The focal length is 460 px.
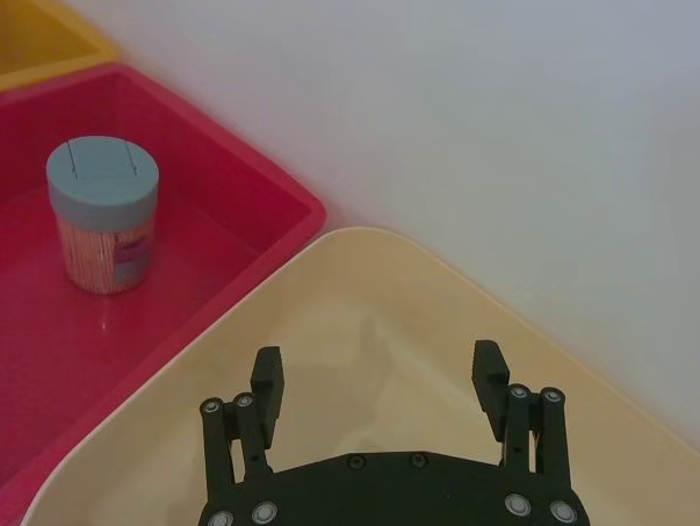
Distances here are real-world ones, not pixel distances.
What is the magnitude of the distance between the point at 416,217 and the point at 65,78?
227 millimetres

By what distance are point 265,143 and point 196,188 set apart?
0.057m

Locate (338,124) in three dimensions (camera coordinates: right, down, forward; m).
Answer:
(-0.007, -0.085, 0.280)

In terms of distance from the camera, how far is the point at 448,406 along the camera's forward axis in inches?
11.77

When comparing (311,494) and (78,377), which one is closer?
(311,494)

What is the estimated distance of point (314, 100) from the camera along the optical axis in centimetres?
28.0

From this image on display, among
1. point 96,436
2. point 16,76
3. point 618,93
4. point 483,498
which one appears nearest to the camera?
point 483,498

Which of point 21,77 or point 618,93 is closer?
point 618,93

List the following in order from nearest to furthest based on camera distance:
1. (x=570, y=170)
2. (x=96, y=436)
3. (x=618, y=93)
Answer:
(x=96, y=436), (x=618, y=93), (x=570, y=170)

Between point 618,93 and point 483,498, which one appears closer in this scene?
point 483,498

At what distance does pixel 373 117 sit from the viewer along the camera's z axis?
0.869 feet

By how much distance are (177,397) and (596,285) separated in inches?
8.56

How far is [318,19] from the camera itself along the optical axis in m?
0.250

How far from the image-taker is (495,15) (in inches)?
7.97

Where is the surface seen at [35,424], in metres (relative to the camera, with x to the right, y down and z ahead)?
(-0.151, 0.077, 0.220)

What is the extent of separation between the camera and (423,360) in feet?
1.004

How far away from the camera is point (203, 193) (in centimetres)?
31.4

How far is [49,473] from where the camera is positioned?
0.509ft

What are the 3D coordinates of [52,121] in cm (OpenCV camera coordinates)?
(-17.9, -8.5, 27.4)

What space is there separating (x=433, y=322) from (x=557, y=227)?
0.096m

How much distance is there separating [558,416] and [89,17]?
40.1 centimetres

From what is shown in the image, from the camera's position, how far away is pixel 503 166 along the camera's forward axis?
0.780 feet

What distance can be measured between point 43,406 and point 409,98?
0.800 ft
